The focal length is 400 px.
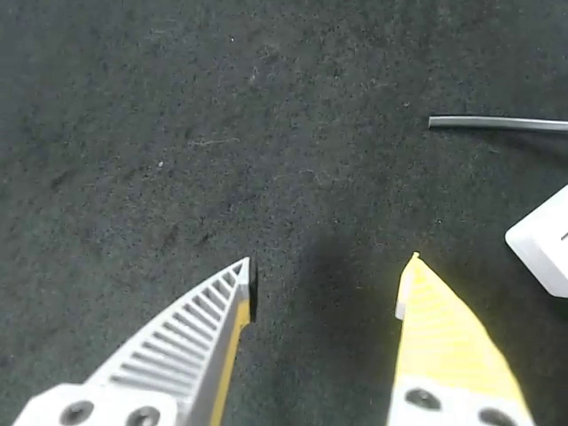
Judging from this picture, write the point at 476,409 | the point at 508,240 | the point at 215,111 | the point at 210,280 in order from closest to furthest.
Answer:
1. the point at 476,409
2. the point at 210,280
3. the point at 508,240
4. the point at 215,111

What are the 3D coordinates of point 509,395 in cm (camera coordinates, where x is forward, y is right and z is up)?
(7.3, 4.3, -3.4)

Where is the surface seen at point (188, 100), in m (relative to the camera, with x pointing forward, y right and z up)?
(0.169, -0.036, 0.045)

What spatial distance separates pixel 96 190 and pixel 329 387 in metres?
0.12

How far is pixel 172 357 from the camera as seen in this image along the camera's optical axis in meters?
0.09

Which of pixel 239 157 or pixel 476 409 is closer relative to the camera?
pixel 476 409

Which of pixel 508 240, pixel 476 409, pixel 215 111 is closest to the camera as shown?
pixel 476 409

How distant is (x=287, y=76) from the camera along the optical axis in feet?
0.54

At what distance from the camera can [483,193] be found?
0.501 feet

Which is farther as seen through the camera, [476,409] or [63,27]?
[63,27]

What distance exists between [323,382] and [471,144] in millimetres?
106

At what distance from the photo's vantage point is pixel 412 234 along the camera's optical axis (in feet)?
0.50

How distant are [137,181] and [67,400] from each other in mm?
107

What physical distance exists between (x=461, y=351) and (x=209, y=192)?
4.25 inches

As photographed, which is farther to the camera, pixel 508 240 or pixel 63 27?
pixel 63 27

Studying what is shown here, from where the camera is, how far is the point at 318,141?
0.16m

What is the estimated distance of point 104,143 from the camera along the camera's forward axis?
0.17 metres

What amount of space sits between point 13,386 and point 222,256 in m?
0.10

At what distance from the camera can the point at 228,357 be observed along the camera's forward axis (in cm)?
10.0

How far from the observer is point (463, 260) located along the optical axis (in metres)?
0.15

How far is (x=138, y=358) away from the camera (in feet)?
0.28

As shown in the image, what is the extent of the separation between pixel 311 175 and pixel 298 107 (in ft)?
0.09

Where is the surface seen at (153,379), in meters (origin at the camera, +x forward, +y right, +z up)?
(0.081, -0.024, -0.034)
